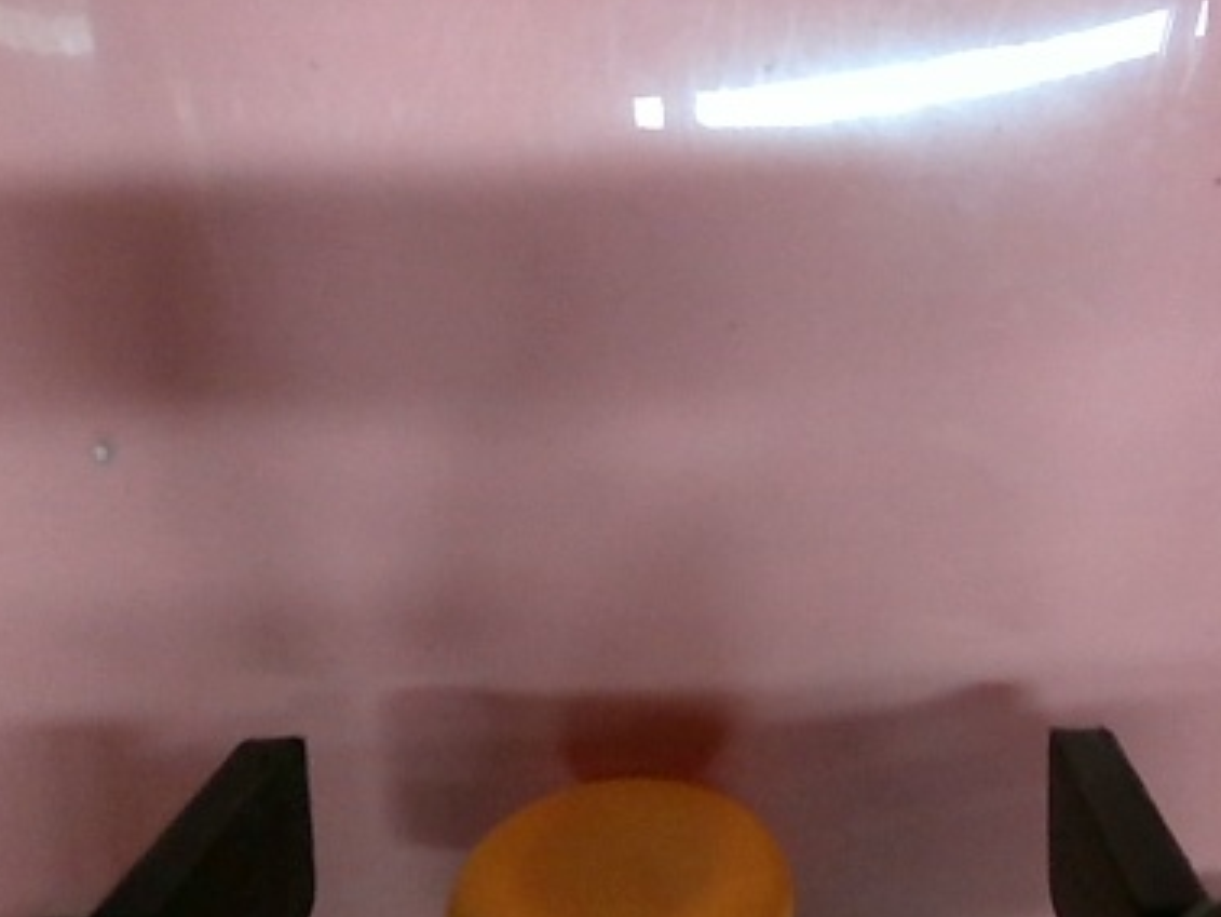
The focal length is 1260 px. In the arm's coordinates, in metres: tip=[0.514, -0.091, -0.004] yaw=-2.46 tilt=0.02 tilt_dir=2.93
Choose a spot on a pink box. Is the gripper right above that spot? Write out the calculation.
Pink box: at (795, 163)
Spot straight below the gripper: (679, 756)
Offset right in the image ≈ 0.016 m
Offset up in the image ≈ 0.077 m
Image right, in the arm's axes = (cos(yaw), sin(yaw)) = (cos(-2.46), sin(-2.46)) = (-0.777, -0.630)
Image up, in the arm's axes = (-sin(yaw), cos(yaw)) = (0.630, -0.777)
Move = offset right * image right + offset up * image up = 0.016 * (-0.777, -0.630) + 0.077 * (0.630, -0.777) = (0.036, -0.070) m
New position = tip + move = (0.514, -0.091) + (0.036, -0.070) = (0.550, -0.161) m
Distance to move = sqrt(0.036^2 + (-0.070)^2) = 0.079 m
Lined up (within 0.02 m)? 0.079 >= 0.02, so no
